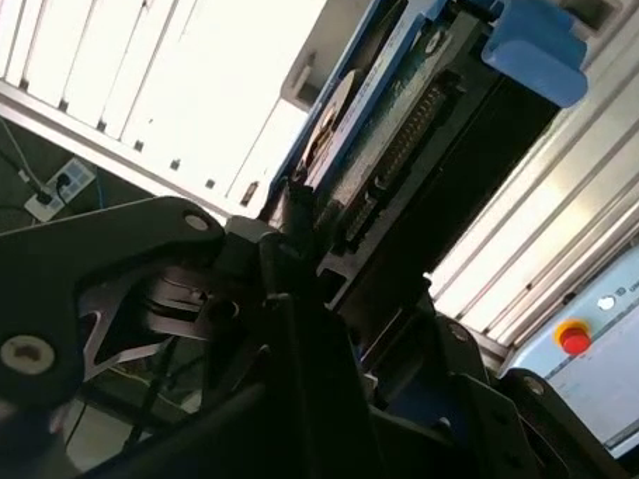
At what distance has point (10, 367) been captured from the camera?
0.216ft

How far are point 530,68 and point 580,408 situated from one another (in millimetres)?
664

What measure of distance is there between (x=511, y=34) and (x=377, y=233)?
4.7 cm

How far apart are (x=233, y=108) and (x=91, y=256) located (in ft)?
1.550

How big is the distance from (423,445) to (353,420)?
17 mm

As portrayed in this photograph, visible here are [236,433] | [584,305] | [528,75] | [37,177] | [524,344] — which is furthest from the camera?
[37,177]

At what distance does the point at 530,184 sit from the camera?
565 mm

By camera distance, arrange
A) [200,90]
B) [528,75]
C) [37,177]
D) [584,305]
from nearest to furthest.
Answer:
[528,75] < [200,90] < [584,305] < [37,177]

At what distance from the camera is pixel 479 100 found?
0.367 ft

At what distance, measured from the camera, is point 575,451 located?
0.104 metres

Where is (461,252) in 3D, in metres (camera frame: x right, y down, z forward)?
(0.153, 0.014, 0.606)

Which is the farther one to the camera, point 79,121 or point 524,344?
point 524,344

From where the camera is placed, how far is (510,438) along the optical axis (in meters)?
0.090

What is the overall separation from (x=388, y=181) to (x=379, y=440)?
57 mm

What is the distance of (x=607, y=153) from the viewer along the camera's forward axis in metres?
0.545

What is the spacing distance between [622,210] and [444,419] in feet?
1.822

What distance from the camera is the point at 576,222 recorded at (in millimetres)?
583

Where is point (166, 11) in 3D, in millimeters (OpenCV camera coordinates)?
(-136, -201, 502)

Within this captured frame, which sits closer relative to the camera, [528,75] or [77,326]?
[77,326]

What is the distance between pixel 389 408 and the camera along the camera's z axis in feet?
0.395

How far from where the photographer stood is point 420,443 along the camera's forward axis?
0.087 meters

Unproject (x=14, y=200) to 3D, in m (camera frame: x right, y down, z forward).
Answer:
(-0.840, -0.109, 1.519)

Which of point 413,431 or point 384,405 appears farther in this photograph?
point 384,405
